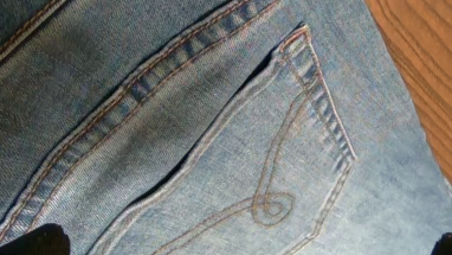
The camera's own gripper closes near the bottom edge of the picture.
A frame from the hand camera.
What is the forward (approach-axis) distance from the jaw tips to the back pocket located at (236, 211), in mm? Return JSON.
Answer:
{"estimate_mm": 93}
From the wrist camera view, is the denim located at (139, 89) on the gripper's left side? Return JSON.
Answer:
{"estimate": true}
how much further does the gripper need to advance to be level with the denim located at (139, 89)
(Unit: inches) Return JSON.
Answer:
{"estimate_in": 3.0}
